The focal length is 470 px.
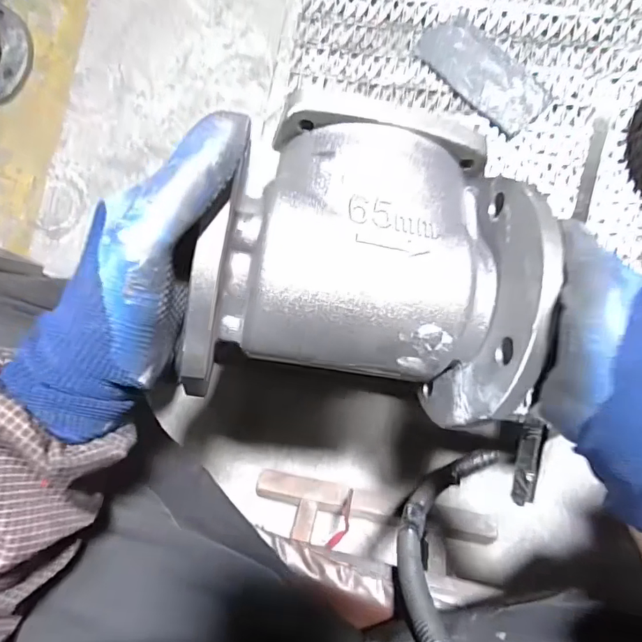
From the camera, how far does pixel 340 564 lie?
41.8cm

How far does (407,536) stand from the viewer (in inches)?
17.12

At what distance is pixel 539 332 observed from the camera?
254 millimetres

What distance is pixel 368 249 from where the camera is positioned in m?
0.268

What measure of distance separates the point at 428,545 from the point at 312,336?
0.426 metres

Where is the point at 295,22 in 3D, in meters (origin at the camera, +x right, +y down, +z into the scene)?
(-0.026, -0.310, 0.486)

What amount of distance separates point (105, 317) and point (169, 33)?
2.279 feet

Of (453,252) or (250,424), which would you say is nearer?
(453,252)

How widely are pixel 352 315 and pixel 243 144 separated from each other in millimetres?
111

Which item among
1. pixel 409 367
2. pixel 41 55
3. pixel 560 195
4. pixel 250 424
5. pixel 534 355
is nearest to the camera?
pixel 534 355

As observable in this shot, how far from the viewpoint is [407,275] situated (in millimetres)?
271

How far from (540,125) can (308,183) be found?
0.963 feet

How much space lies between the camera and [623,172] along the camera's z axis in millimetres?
437

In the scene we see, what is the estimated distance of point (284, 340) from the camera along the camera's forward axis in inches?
11.23

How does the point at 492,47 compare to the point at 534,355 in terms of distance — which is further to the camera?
the point at 492,47

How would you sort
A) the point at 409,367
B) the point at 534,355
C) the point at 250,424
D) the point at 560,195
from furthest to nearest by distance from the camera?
the point at 250,424 > the point at 560,195 > the point at 409,367 > the point at 534,355

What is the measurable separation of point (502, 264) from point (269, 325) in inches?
5.92

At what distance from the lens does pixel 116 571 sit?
0.933 ft

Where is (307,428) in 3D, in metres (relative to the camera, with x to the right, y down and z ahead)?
(-0.019, 0.151, 0.653)

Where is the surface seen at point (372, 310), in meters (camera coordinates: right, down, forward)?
(0.030, -0.006, 0.271)

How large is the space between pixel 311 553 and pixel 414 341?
251mm

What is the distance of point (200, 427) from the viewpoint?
0.683 meters

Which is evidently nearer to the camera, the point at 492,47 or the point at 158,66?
the point at 492,47
